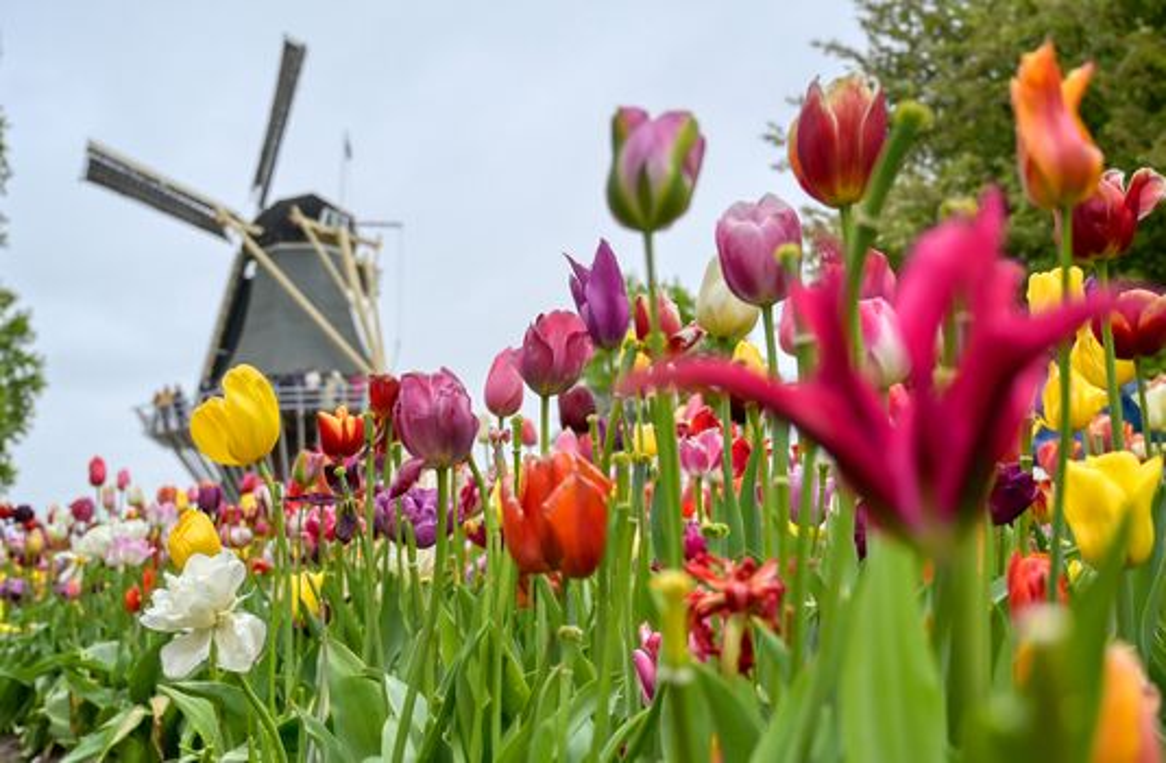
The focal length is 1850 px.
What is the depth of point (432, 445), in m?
1.123
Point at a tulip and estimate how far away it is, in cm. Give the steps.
Location: (955, 404)
Edges: (624, 386), (1099, 295)
Size in pixels = sqrt((1099 - 624)^2 + (386 - 295)^2) = 484 px
Real size: about 14.8 cm
Depth = focal length * real size / size in pixels = 1850 * 14.8 / 484 = 56.6 cm
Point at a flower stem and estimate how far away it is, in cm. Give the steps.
Location: (1066, 417)
Edges: (1053, 600), (1071, 208)
Size in pixels = sqrt((1071 - 1053)^2 + (600 - 208)^2) = 392 px
Real size: about 19.1 cm
Depth = focal length * real size / size in pixels = 1850 * 19.1 / 392 = 90.1 cm
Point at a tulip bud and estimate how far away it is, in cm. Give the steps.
Location: (837, 138)
Edges: (820, 201), (855, 75)
Size in pixels = sqrt((855 - 820)^2 + (201 - 75)^2) = 131 px
Real size: about 6.2 cm
Depth = focal length * real size / size in pixels = 1850 * 6.2 / 131 = 87.6 cm
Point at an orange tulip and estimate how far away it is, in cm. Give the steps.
Location: (1053, 131)
Edges: (1040, 46), (1064, 206)
Size in pixels = sqrt((1064 - 1040)^2 + (206 - 46)^2) = 162 px
Real size: about 6.3 cm
Depth = focal length * real size / size in pixels = 1850 * 6.3 / 162 = 71.9 cm
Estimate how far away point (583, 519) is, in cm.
87.1
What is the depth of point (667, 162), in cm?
76.1
